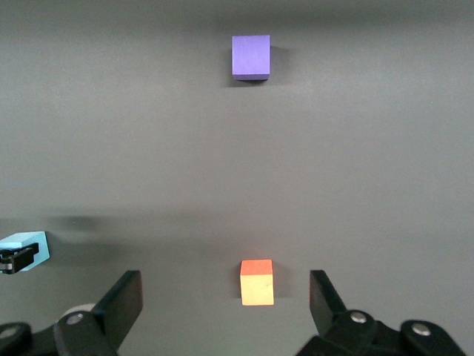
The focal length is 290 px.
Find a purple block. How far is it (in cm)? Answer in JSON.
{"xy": [250, 50], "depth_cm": 46.0}
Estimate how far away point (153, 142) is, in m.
0.554
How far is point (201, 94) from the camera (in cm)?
53.2
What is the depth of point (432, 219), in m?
0.547
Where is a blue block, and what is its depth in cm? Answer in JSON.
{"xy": [18, 240], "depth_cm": 55.6}
